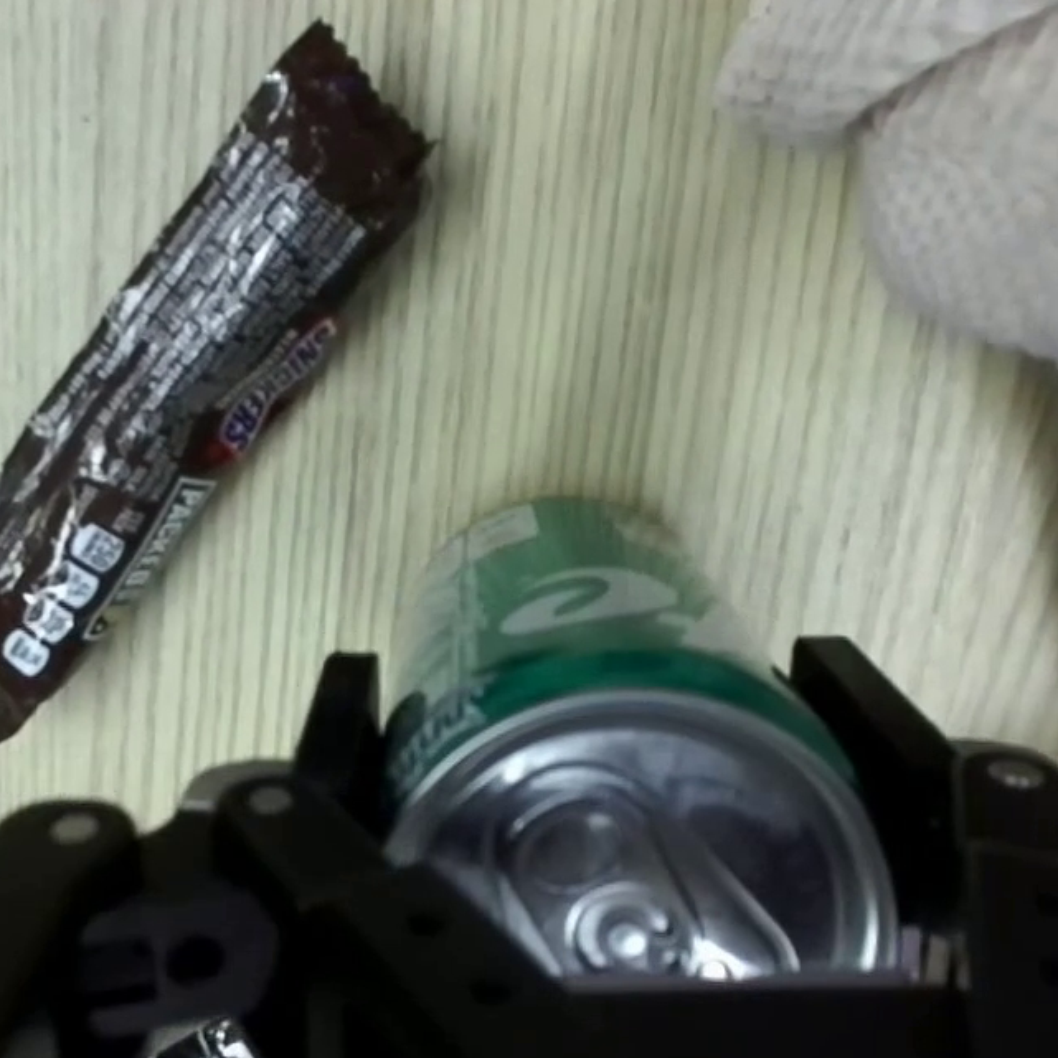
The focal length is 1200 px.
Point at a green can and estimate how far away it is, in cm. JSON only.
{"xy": [619, 773], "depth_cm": 12.9}
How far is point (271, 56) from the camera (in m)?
0.206
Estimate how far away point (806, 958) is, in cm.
13.0
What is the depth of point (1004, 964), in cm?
8.6
